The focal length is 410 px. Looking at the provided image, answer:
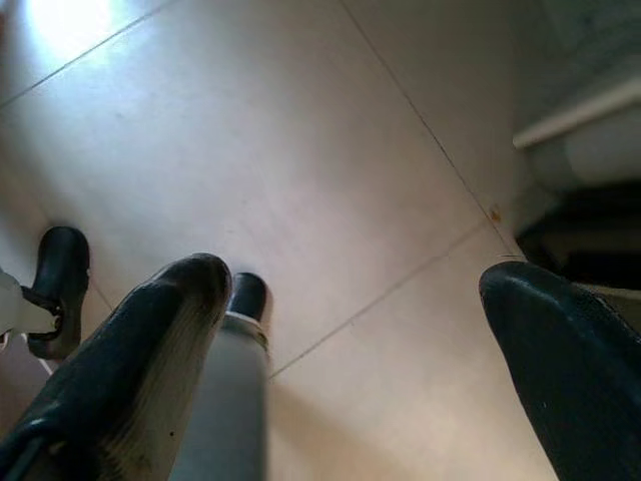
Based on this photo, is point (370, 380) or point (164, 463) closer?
point (164, 463)

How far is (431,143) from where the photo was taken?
657 mm

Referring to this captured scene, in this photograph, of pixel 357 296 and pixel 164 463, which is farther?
pixel 357 296

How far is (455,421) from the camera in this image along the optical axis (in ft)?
2.26

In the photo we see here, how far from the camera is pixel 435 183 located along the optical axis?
0.66 m

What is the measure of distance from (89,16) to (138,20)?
0.07 meters

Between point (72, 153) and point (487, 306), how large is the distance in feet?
2.21

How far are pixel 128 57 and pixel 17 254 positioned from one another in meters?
0.34

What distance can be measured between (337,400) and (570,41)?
2.540 feet

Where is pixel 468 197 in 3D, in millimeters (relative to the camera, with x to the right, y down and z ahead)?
(248, -68, 669)

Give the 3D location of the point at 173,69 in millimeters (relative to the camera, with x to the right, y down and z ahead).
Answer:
(-224, -262, 621)

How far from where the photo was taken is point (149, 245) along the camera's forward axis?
625mm

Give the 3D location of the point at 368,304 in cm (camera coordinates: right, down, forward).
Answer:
(8.0, 10.5, 65.7)

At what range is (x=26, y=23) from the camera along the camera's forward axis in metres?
0.60

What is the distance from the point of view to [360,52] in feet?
2.10

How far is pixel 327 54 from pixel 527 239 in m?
0.44

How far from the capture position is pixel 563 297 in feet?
0.24

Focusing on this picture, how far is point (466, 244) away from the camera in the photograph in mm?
673

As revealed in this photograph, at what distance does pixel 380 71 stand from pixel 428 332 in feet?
1.42

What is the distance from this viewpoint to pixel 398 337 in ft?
2.19
